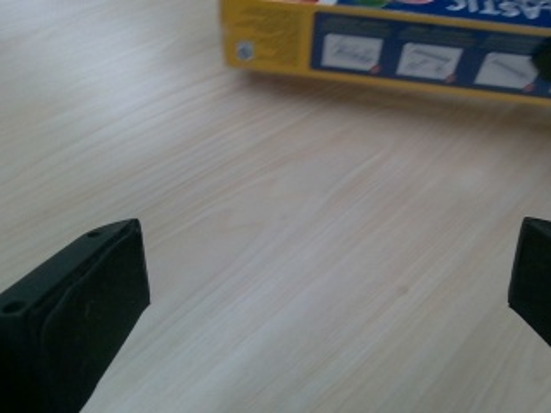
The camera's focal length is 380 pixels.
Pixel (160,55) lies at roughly 31.5 centimeters from the camera.
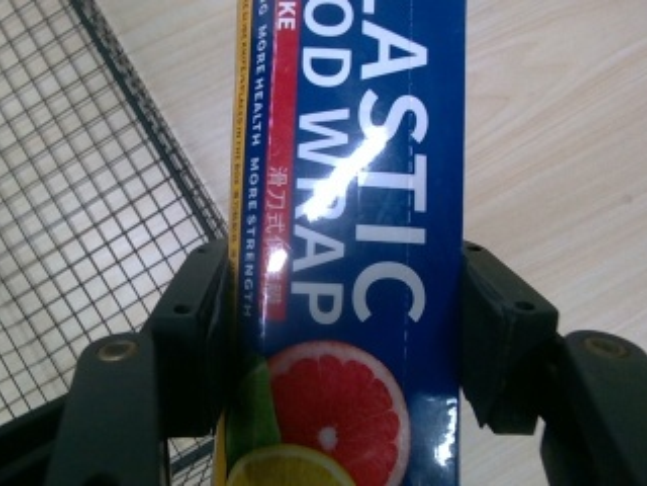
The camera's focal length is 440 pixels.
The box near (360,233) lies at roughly 8.7 centimeters from the camera.
